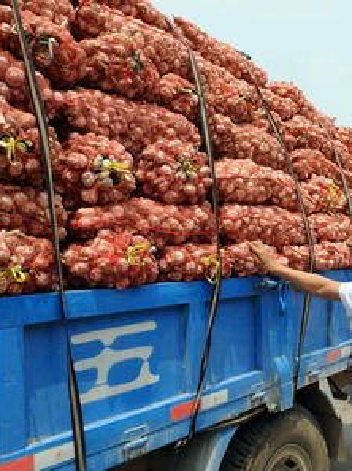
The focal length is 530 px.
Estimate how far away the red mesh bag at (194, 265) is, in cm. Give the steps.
Opposite edges: (157, 262), (230, 264)
Real size ~ 38.9 cm
Apparent size = sqrt((230 - 157)**2 + (264 - 262)**2) = 73 px
Depth = focal length * real size / apparent size = 530 * 38.9 / 73 = 282.4 cm
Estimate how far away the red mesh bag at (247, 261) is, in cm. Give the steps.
Opposite edges: (230, 272), (288, 258)
Real size ~ 35.1 cm
Apparent size = sqrt((288 - 230)**2 + (272 - 258)**2) = 60 px
Depth = focal length * real size / apparent size = 530 * 35.1 / 60 = 310.1 cm
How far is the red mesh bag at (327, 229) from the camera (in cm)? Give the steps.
Opposite edges: (310, 227), (350, 227)
Real size ~ 31.8 cm
Apparent size = 350 - 310 = 40 px
Depth = focal length * real size / apparent size = 530 * 31.8 / 40 = 421.4 cm
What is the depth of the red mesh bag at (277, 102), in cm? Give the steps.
Opposite edges: (260, 89), (294, 116)
Real size ~ 36.4 cm
Apparent size = sqrt((294 - 260)**2 + (116 - 89)**2) = 43 px
Depth = focal length * real size / apparent size = 530 * 36.4 / 43 = 448.7 cm
